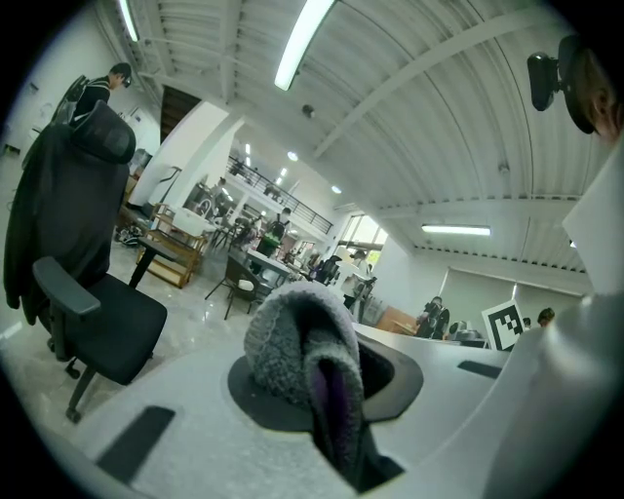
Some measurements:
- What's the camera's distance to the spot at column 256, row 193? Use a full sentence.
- Looking through the camera, the spot at column 256, row 193 is about 4658 millimeters away.
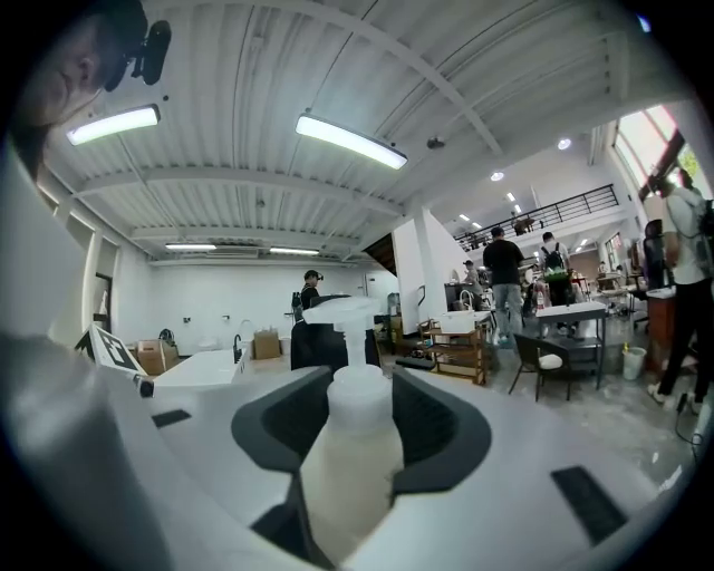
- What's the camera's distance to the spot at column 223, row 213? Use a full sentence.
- Looking through the camera, the spot at column 223, row 213 is about 2474 millimeters away.
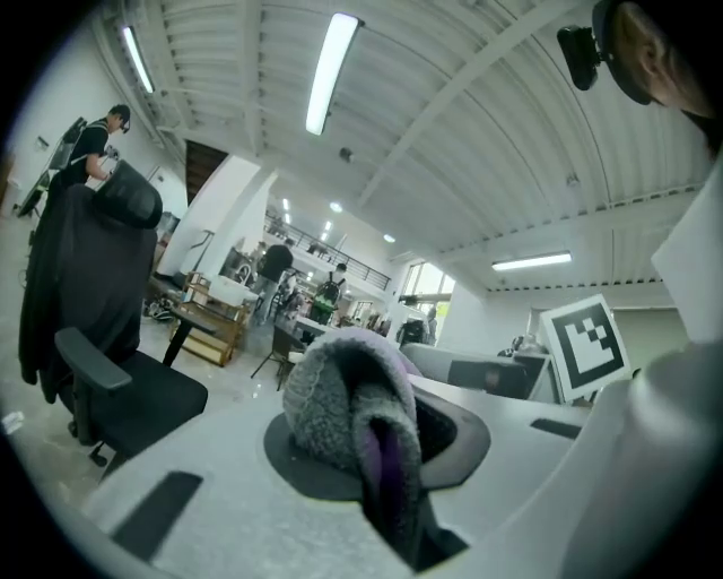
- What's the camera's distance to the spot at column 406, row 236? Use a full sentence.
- Looking through the camera, the spot at column 406, row 236 is about 3086 millimeters away.
